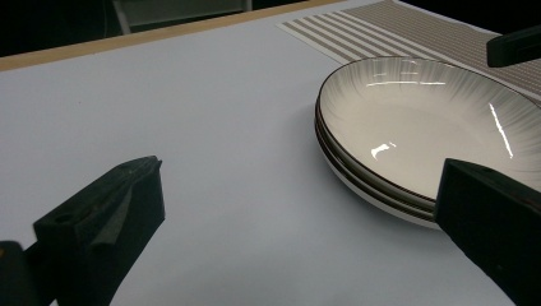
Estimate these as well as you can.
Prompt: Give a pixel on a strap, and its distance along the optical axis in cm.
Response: This photo doesn't show any strap.

Prompt: What distance separates pixel 197,163 from the camera?
Response: 23.1 cm.

